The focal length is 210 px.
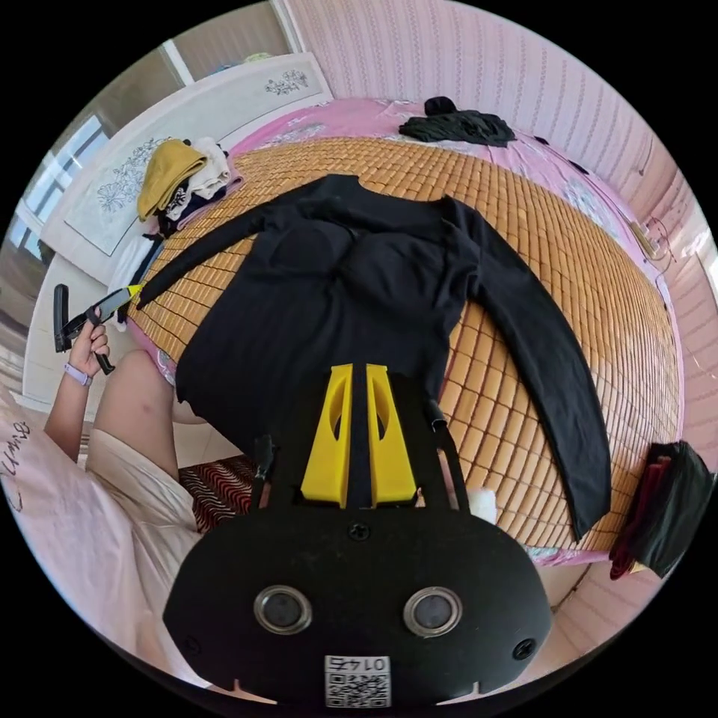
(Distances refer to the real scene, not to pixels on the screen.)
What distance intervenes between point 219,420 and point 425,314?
34.1 centimetres

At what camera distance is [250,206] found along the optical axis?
397 millimetres

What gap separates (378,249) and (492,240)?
0.215 meters

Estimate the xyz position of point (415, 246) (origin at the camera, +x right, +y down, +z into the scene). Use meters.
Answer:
(0.082, -0.175, 0.272)

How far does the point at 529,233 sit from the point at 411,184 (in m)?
0.274

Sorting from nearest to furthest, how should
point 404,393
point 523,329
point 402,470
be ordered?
point 402,470
point 404,393
point 523,329

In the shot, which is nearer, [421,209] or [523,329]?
[523,329]

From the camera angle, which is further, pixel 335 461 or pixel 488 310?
pixel 488 310

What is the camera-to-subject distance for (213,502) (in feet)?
1.087

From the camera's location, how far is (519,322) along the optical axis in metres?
0.244

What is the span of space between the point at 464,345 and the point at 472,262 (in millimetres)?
120

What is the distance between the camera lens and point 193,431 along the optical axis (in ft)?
2.876

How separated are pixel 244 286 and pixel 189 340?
15.1 centimetres

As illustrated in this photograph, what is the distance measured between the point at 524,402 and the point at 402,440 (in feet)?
0.844

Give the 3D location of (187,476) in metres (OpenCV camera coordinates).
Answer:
(-0.401, 0.253, 0.352)

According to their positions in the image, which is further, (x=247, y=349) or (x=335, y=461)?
(x=247, y=349)

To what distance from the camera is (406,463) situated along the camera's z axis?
6.6 centimetres

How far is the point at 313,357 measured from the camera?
27.1 centimetres

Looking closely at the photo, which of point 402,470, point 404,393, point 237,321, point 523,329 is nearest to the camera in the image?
point 402,470

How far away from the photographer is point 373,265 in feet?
0.876

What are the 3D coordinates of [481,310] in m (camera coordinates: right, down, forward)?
(0.172, -0.079, 0.264)

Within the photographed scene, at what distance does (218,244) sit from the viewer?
35.0cm

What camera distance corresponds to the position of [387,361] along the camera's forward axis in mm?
259
